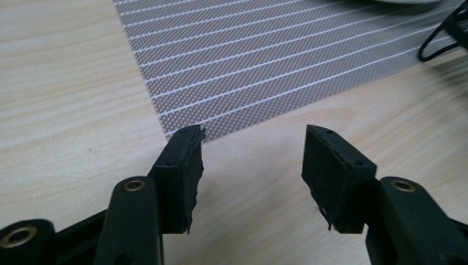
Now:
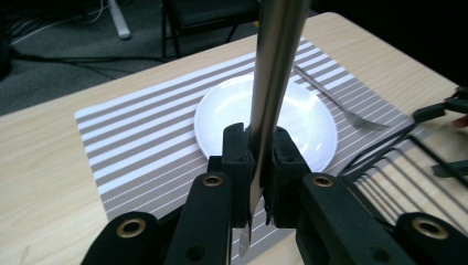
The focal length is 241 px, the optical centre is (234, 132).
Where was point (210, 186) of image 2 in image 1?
on the gripper
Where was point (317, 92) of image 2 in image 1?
out of view
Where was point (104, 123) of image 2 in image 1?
out of view
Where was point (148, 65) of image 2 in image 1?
out of view
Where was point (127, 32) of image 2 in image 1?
out of view
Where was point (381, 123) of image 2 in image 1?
out of view
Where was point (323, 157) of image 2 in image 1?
out of view
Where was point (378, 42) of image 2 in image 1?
out of view
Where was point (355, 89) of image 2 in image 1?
out of view
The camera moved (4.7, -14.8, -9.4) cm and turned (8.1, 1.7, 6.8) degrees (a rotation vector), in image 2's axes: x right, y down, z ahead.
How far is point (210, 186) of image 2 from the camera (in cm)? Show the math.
In image 1: it moves with the camera, so can't triangulate
Depth ≈ 6.8 cm
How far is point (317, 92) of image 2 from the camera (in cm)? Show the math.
In image 1: out of view, so can't triangulate
Depth ≈ 40.6 cm
